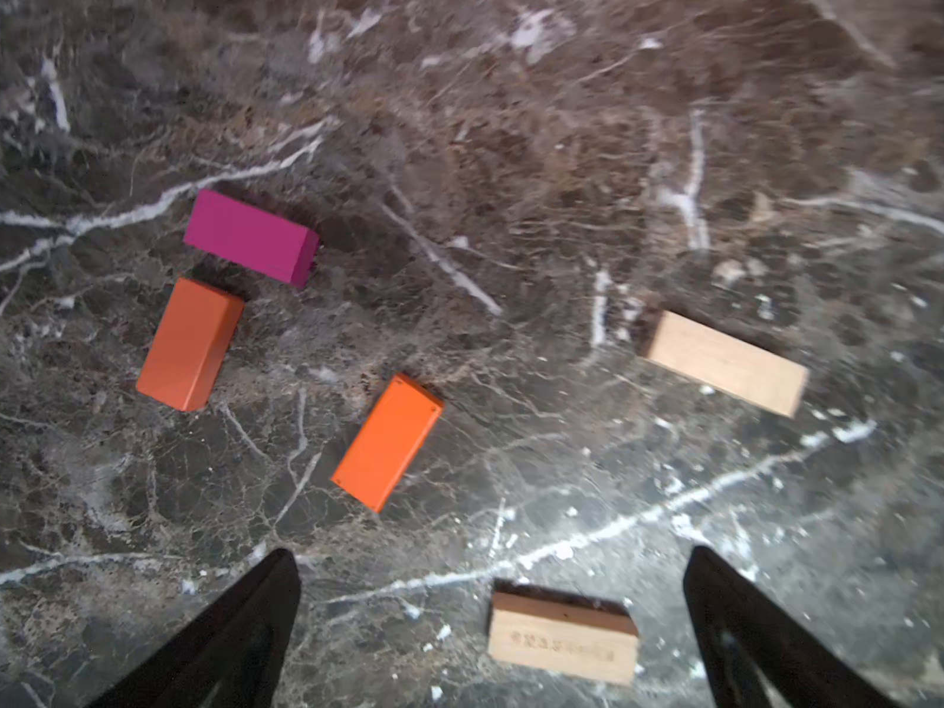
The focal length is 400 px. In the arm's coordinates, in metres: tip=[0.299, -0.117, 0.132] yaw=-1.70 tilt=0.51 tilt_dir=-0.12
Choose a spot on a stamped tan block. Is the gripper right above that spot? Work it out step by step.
Stamped tan block: at (561, 636)
Spot straight below the gripper: (488, 452)
Gap right in the picture ≈ 0.036 m
Gap up in the picture ≈ -0.084 m
Picture right, in the arm's axes = (cos(yaw), sin(yaw)) = (cos(-1.70), sin(-1.70)) = (-0.129, -0.992)
Picture up, in the arm's axes = (-sin(yaw), cos(yaw)) = (0.992, -0.129)
Move = gap right × picture right + gap up × picture up = 0.036 × (-0.129, -0.992) + (-0.084) × (0.992, -0.129) = (-0.088, -0.025) m
New position = tip + move = (0.299, -0.117) + (-0.088, -0.025) = (0.211, -0.142) m
Length of the move = √((-0.088)² + (-0.025)²) = 0.091 m
Lined up (within 0.02 m)? 0.091 ≥ 0.02, so no
